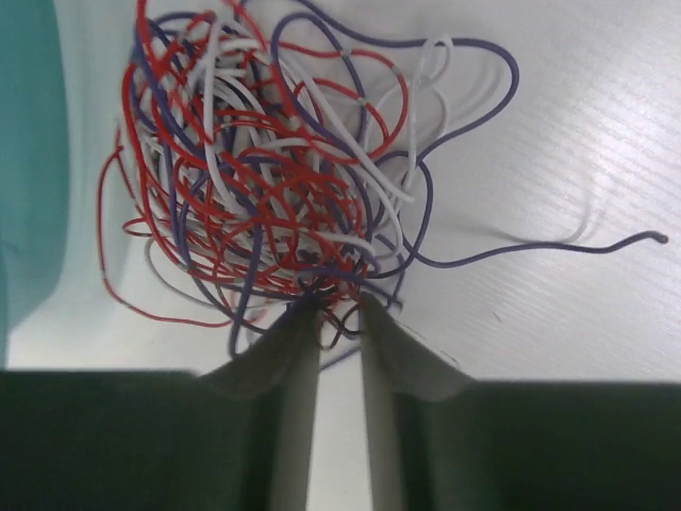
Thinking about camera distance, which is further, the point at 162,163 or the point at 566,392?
the point at 162,163

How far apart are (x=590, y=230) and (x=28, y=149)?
22.4 centimetres

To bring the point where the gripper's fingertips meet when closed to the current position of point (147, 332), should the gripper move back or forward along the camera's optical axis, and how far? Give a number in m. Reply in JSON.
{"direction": "forward", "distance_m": 0.066}

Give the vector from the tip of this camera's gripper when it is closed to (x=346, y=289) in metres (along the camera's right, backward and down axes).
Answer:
(0.003, -0.008, -0.007)

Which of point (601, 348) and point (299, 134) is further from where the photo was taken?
point (601, 348)

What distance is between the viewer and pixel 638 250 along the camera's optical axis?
0.435 feet

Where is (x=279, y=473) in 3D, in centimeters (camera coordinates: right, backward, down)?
(-1.0, -6.3, 3.3)

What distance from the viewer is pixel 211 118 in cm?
12.2

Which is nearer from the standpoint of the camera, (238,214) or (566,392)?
(566,392)

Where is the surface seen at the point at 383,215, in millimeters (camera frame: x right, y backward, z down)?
(14, -143, -16)

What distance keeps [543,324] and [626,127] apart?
2.81 inches

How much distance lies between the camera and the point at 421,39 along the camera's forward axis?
0.12 m

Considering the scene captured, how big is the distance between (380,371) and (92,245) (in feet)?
0.57

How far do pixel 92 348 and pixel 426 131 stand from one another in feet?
0.71

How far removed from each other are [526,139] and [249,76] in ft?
0.29

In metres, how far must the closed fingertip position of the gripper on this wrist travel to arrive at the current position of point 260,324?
0.05

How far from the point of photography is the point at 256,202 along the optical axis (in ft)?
0.45

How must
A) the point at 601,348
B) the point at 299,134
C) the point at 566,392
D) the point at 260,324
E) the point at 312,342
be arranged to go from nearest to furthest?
the point at 566,392 → the point at 312,342 → the point at 299,134 → the point at 601,348 → the point at 260,324

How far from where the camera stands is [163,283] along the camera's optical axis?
196 mm

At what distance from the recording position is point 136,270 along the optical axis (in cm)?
19.7

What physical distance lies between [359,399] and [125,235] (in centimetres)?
13.2

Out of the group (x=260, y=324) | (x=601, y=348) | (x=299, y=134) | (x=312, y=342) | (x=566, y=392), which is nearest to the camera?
(x=566, y=392)

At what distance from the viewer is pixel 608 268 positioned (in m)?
0.14

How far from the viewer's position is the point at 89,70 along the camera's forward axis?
0.505ft

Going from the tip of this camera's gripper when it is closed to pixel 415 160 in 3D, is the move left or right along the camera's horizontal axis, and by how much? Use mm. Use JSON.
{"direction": "right", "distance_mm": 26}

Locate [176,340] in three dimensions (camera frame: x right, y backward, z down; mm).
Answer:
(-85, -212, 41)

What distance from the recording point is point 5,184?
0.19 m
